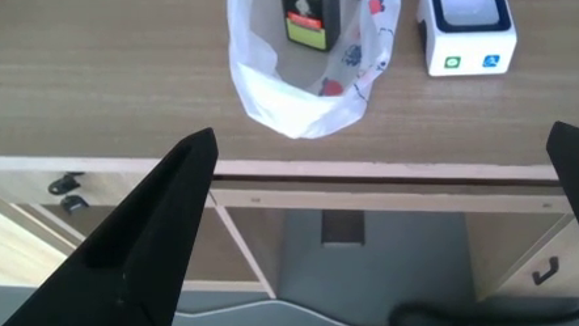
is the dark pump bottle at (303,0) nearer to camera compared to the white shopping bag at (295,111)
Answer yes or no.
no
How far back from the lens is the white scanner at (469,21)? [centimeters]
Looks like 45.6 cm.
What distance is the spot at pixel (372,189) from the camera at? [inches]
The depth is 20.0 in.
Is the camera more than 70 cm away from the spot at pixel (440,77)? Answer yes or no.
no
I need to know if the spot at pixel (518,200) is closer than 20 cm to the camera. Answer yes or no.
no
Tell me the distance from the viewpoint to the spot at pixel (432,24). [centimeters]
Looks like 46.0 cm.
